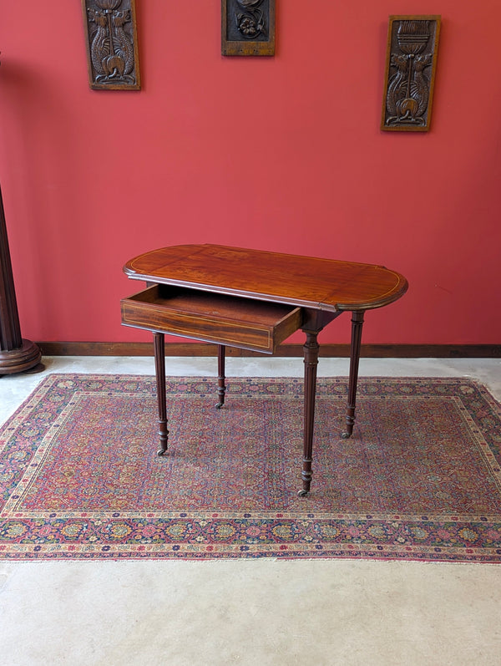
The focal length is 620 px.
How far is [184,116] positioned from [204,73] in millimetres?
237

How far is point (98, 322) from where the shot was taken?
3.67m

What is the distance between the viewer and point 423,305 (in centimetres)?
357

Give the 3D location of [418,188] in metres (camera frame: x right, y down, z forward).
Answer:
(0.92, -0.79, 3.37)

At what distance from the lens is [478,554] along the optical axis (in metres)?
2.09

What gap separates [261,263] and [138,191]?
118 centimetres

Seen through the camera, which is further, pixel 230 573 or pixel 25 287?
pixel 25 287

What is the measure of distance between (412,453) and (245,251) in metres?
1.15

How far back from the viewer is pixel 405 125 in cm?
325

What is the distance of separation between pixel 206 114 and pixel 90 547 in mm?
2248

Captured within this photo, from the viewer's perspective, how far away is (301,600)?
6.23ft

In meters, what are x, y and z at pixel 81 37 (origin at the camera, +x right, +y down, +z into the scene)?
(-0.87, -1.52, 3.18)

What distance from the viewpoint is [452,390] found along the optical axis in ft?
10.6

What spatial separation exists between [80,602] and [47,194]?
2300 millimetres

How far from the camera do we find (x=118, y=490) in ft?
7.96

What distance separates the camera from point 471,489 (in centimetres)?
243

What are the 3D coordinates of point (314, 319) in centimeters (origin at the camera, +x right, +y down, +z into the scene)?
(22, -5, 215)

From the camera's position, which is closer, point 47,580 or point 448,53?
point 47,580

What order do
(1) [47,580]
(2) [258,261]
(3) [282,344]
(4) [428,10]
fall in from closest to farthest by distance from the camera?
(1) [47,580] < (2) [258,261] < (4) [428,10] < (3) [282,344]

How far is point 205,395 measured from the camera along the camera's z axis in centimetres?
318

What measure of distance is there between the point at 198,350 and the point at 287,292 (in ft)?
5.20

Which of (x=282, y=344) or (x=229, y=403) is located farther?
(x=282, y=344)

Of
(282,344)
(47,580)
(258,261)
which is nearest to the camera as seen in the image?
(47,580)
